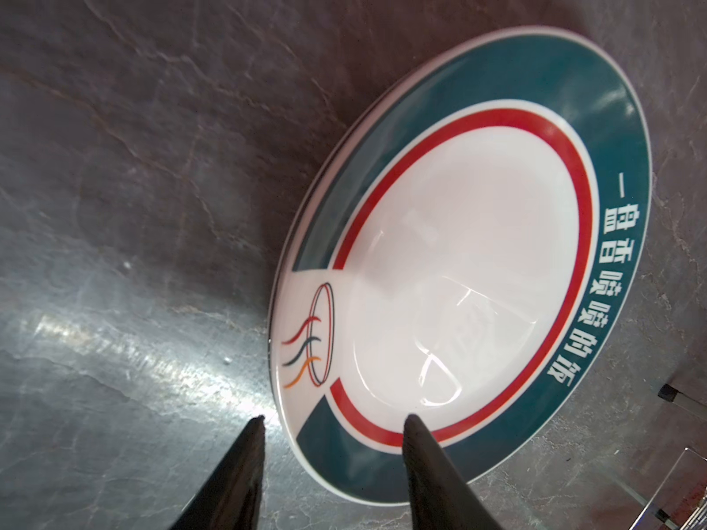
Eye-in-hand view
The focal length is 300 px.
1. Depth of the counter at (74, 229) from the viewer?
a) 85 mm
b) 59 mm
a
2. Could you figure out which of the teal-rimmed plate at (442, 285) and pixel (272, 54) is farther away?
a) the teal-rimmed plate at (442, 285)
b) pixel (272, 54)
a
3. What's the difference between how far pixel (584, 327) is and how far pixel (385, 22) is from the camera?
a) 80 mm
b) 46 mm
a
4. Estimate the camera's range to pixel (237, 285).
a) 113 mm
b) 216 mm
a
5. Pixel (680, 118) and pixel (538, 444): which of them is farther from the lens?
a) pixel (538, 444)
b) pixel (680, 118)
a
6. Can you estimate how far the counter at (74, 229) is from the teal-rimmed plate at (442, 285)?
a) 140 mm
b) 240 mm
a
